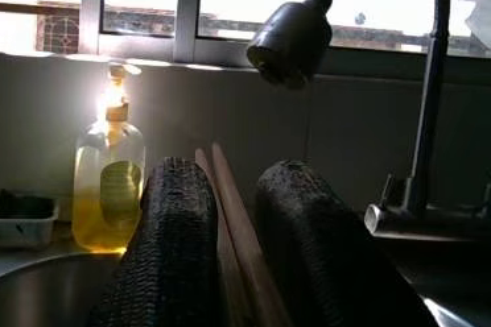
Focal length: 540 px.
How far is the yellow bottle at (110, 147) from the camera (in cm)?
55.5
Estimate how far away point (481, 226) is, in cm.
51.4
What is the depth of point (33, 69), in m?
0.585
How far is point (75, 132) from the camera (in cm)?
59.7
